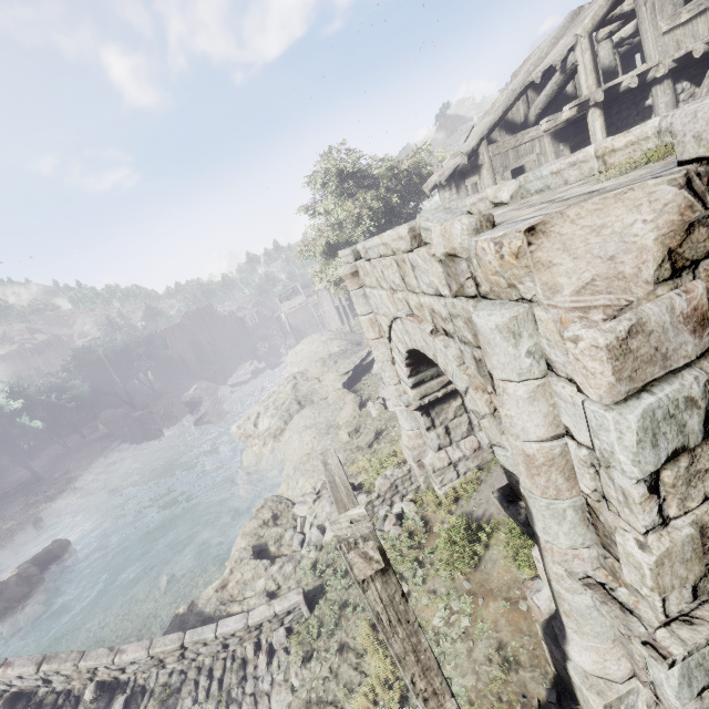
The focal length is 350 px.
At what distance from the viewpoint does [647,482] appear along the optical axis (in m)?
2.60

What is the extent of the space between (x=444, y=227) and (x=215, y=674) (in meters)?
10.3

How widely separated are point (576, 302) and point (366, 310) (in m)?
6.08

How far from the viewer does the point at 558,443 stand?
10.3ft

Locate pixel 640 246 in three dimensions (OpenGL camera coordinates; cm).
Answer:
(179, 67, -221)

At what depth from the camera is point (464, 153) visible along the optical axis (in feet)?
43.7

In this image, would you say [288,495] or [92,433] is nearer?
[288,495]

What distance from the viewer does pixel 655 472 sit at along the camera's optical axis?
2.59 meters

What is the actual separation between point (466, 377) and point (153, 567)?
18.0 m

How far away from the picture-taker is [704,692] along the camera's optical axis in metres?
3.32

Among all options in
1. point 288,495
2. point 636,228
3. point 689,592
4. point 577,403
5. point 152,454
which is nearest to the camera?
point 636,228

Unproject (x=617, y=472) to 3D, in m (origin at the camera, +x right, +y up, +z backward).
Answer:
(1.99, -0.89, -2.69)

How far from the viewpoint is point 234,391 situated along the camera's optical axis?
1962 inches

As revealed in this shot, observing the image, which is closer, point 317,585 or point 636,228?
point 636,228

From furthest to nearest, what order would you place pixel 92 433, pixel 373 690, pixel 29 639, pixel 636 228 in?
pixel 92 433, pixel 29 639, pixel 373 690, pixel 636 228

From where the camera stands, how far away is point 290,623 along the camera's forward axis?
8.45m

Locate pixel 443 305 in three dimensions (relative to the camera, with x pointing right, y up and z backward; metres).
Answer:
(1.10, 0.61, -4.38)

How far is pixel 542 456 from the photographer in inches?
127

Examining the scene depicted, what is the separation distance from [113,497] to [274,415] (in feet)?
52.9

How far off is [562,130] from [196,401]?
42681 millimetres

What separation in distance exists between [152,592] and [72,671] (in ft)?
24.0

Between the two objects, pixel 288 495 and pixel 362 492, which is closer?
pixel 362 492

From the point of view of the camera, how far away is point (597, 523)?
10.7ft
